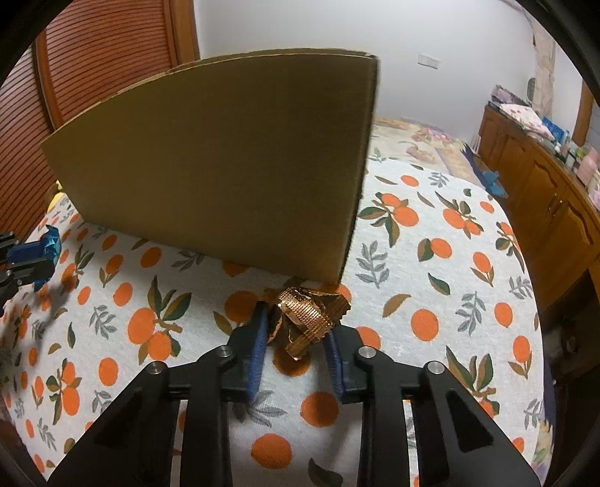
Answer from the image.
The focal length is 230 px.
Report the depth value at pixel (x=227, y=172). 92 mm
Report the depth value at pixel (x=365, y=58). 46 mm
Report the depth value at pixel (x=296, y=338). 104 mm
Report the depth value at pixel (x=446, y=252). 154 mm
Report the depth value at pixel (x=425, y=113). 1476 mm
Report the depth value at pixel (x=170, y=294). 141 mm
